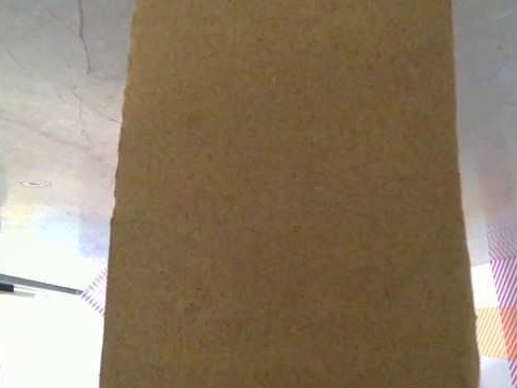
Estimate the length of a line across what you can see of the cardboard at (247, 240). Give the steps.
Actual span ≈ 4.8 cm
Edge pixels: (112, 240), (464, 240)
Span in the image = 464 − 112 = 352 px
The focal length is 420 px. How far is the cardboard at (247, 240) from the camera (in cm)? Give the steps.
Depth = focal length × actual span / span in the image = 420 × 4.8 / 352 = 5.7 cm
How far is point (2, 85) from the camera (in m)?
0.11
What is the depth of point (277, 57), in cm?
6.0
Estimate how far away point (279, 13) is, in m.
0.06
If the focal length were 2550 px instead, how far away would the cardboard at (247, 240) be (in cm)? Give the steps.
Depth = focal length × actual span / span in the image = 2550 × 4.8 / 352 = 34.8 cm
